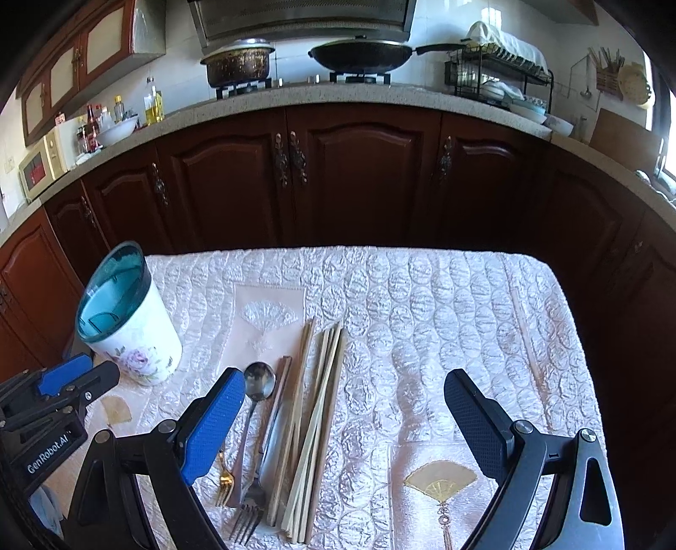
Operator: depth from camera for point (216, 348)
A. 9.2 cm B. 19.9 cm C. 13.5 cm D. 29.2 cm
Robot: D.
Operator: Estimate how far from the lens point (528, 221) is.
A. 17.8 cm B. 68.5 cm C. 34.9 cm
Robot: B.
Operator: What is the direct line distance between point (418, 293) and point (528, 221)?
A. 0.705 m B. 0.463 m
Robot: A.
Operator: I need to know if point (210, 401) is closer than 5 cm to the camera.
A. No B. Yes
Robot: A.
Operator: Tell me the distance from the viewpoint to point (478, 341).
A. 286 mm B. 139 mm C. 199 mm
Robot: A.
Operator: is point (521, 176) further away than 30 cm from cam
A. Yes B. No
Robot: A.
